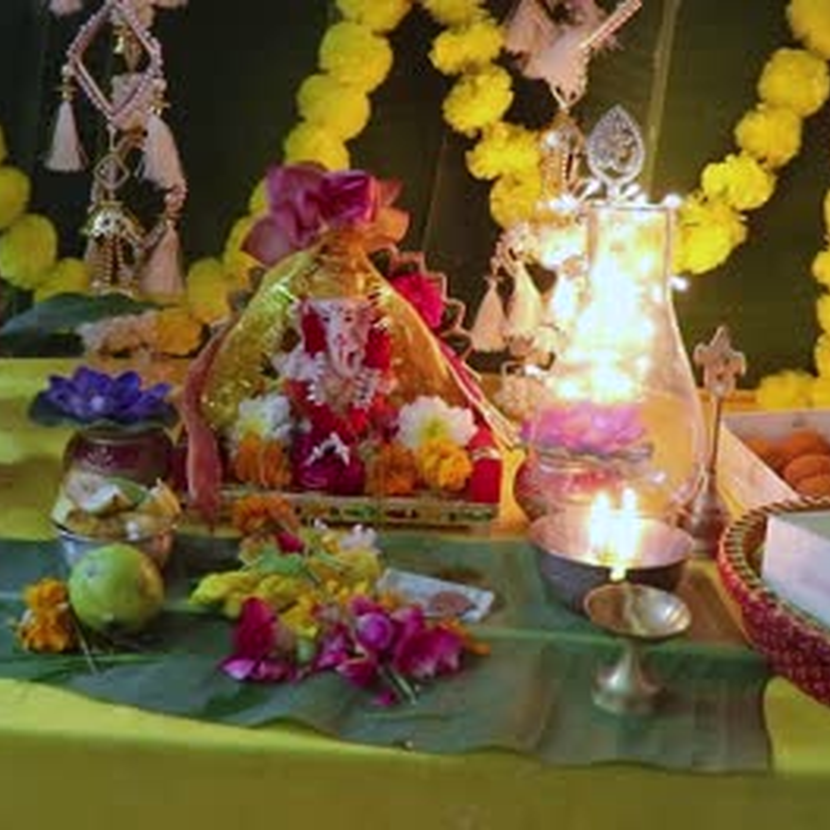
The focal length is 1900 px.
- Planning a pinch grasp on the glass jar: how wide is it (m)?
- Roughly 0.11 m.
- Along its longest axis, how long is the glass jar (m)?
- Roughly 0.22 m.
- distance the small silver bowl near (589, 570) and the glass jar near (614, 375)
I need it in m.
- Roughly 0.25 m.
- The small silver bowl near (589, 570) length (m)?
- Roughly 0.10 m.
